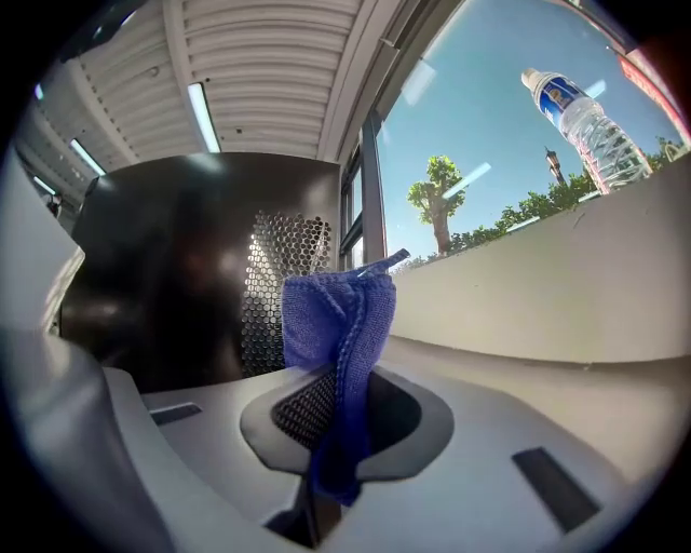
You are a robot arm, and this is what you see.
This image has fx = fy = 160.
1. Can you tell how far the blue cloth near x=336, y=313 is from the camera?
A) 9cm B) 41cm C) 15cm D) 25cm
A)
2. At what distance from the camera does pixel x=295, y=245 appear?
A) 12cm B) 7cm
A)
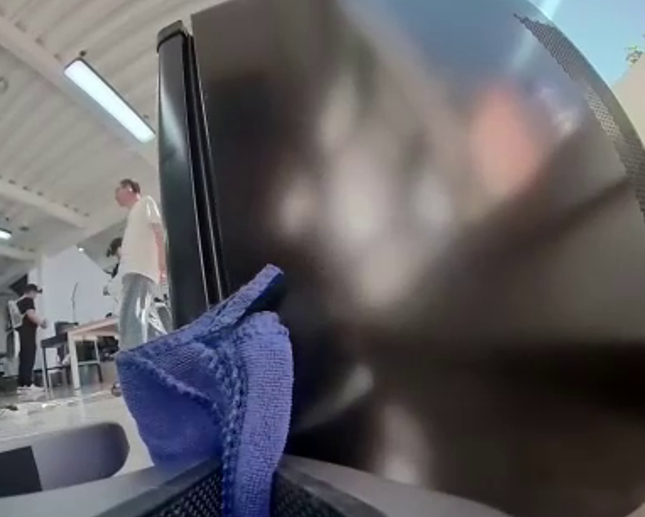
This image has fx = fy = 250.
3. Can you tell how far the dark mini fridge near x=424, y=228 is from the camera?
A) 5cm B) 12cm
B)
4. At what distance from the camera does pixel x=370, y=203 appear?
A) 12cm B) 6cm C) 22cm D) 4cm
A)
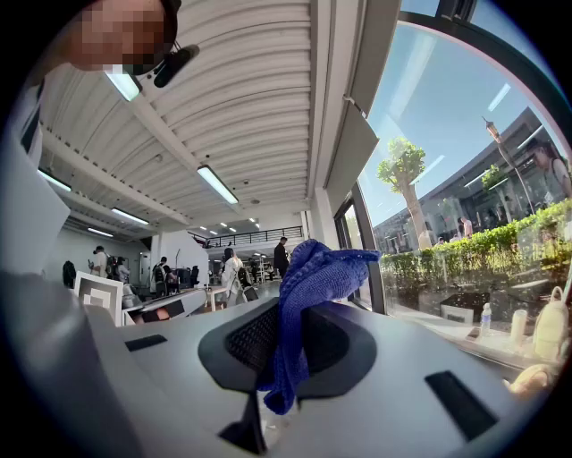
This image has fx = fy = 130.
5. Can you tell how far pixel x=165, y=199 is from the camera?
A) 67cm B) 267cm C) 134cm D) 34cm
B)
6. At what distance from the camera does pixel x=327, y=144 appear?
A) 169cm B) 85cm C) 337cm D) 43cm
A)
